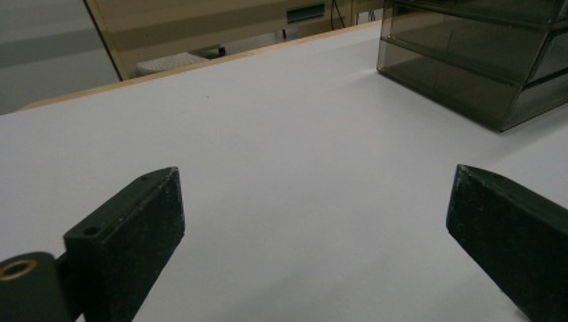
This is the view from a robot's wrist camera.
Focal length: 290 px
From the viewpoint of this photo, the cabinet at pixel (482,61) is 200 mm away.
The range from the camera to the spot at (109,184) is 198 mm.
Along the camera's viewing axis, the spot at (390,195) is 171 mm out.
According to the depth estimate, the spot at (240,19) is 1311 mm from the camera.
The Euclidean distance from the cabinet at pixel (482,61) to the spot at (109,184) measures 271 mm.
